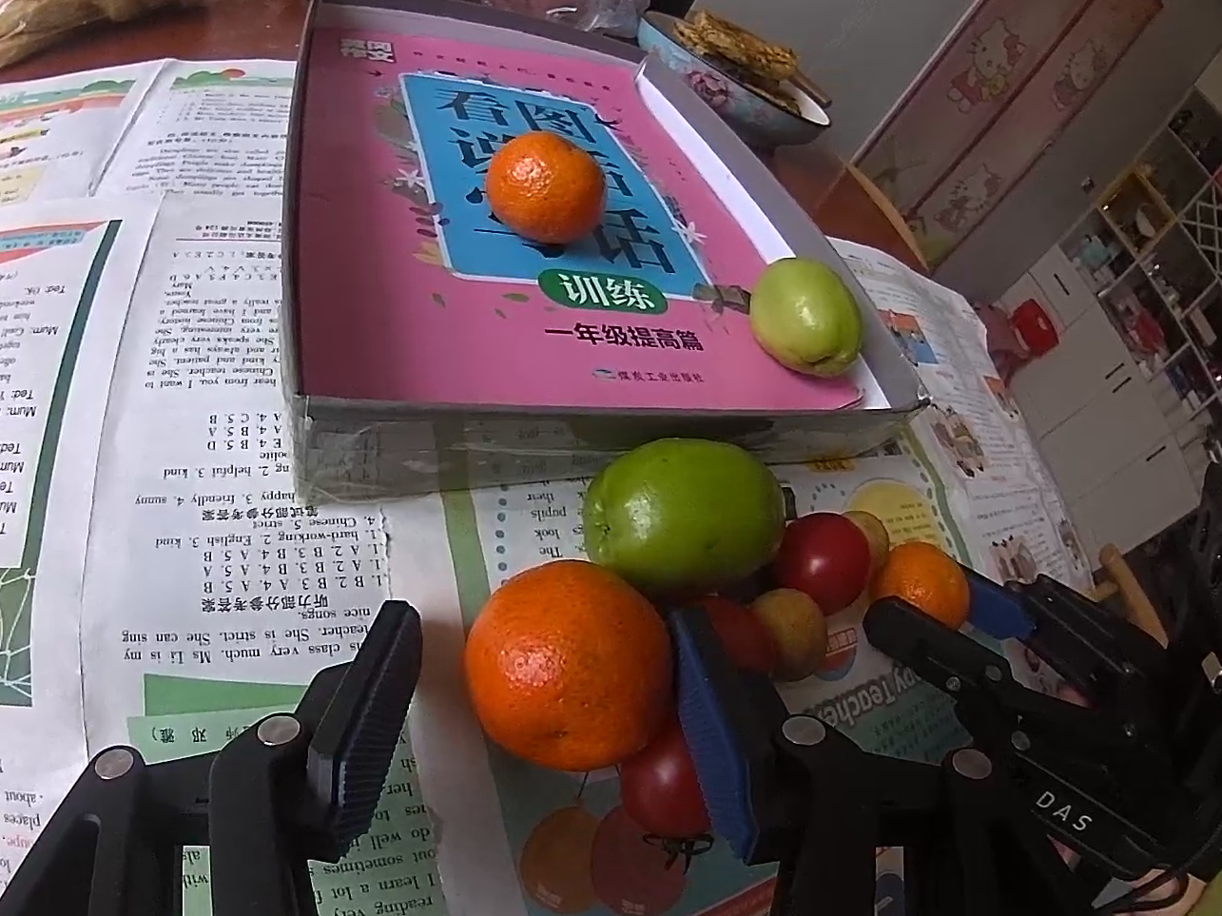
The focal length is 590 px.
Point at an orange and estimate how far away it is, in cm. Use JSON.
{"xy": [568, 653], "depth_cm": 10.0}
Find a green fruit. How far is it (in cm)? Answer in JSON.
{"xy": [679, 512], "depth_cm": 12.4}
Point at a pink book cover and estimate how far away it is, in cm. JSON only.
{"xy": [419, 302], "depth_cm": 16.5}
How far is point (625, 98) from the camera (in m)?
0.321
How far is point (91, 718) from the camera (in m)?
0.087
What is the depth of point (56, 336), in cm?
12.3
